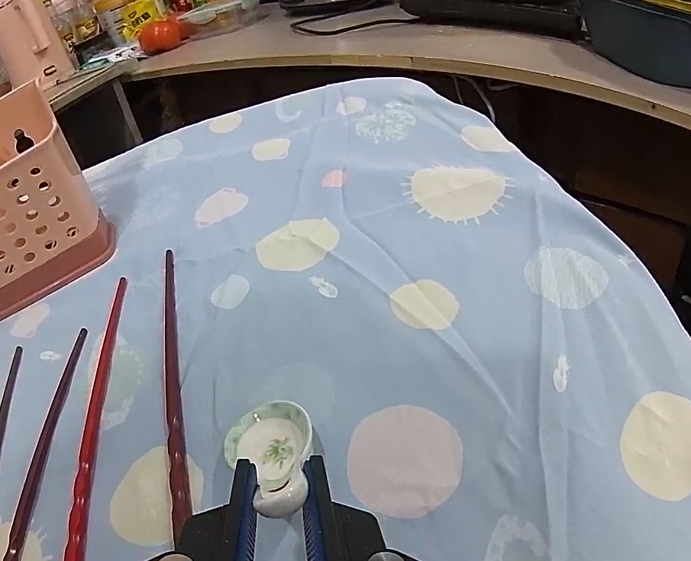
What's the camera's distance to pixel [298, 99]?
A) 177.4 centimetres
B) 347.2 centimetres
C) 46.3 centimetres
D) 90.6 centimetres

C) 46.3 centimetres

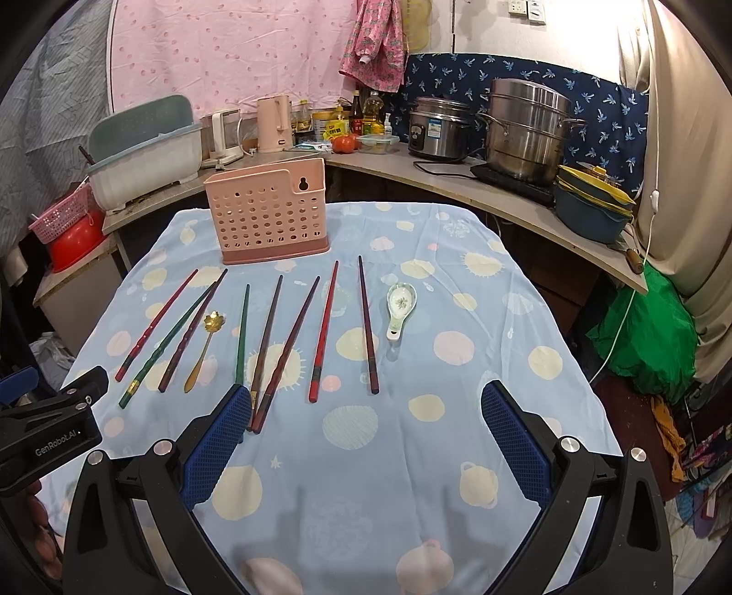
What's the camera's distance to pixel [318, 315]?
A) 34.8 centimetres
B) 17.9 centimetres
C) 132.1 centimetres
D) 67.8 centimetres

A) 34.8 centimetres

